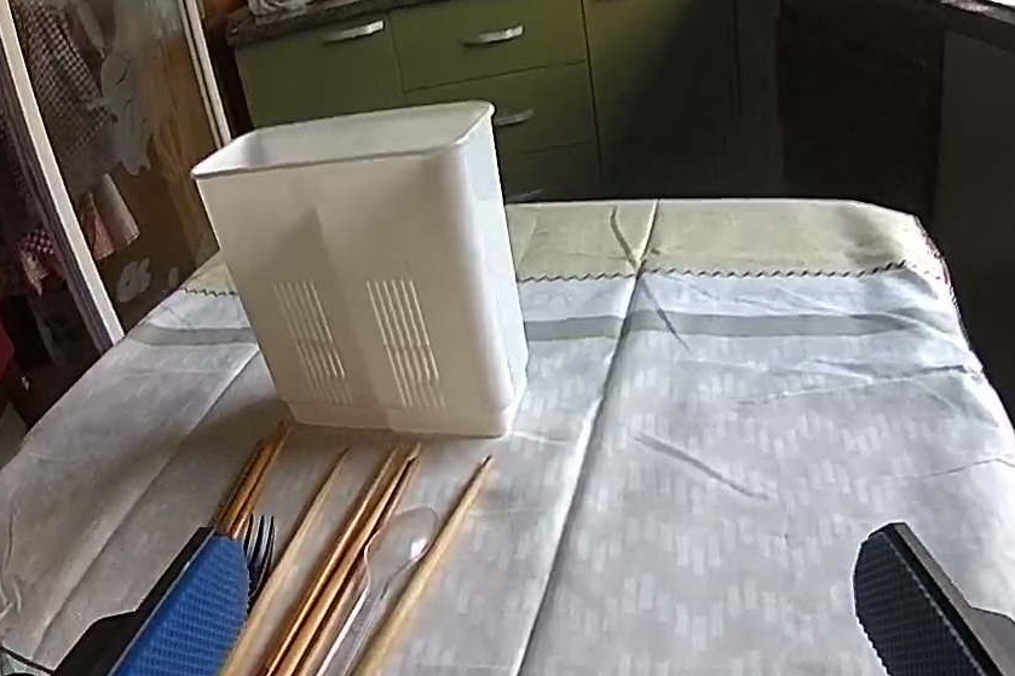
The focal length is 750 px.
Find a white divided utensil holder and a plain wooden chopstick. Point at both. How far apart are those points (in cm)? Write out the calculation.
White divided utensil holder: at (362, 231), depth ≈ 31.8 cm
Plain wooden chopstick: at (402, 607), depth ≈ 29.1 cm
Gap in the image plane ≈ 15.9 cm
Depth gap = 31.8 - 29.1 = 2.7 cm
Distance = sqrt(gap in the image plane^2 + depth gap^2) = sqrt(15.9^2 + 2.7^2) = 16.1 cm
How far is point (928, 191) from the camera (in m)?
1.106
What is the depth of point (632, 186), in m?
1.998
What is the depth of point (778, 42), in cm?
151.4
